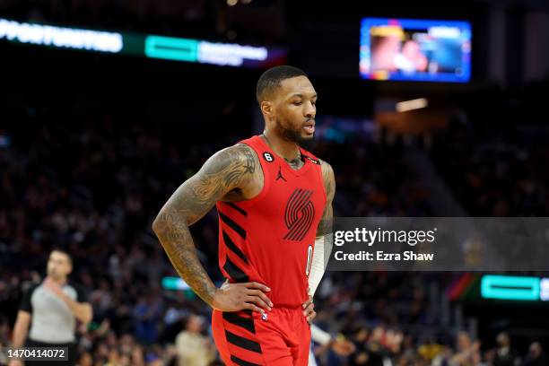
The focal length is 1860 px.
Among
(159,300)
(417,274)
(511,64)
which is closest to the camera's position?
(159,300)

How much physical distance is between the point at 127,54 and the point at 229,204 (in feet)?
121

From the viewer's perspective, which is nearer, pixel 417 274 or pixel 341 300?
pixel 341 300

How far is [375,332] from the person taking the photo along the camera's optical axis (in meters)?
28.9

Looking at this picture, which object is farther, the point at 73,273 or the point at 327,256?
the point at 73,273

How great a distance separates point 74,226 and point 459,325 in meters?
10.7

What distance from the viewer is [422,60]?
193ft

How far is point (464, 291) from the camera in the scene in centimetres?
4322

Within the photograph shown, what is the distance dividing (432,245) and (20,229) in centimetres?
2143

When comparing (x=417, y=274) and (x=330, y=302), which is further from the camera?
(x=417, y=274)

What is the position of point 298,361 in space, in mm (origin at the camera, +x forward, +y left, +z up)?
(9148, -117, -878)

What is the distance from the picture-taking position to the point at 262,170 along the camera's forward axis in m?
9.03

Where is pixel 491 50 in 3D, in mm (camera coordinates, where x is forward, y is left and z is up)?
(64875, -7572, 4625)

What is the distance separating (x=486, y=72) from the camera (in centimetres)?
6419

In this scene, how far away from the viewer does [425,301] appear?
43.3 metres

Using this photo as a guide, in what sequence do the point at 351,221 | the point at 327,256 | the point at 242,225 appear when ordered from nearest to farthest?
the point at 242,225 → the point at 327,256 → the point at 351,221

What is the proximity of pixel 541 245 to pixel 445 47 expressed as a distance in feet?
146

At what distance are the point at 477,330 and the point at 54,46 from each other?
12.2 meters

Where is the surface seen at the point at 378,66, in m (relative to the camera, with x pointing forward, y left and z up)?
(58.37, -3.26, 3.65)

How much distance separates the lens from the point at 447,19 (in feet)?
203

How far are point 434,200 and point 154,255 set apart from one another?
63.0 feet

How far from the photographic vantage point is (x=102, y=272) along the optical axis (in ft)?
109

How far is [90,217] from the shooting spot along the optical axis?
3722 centimetres
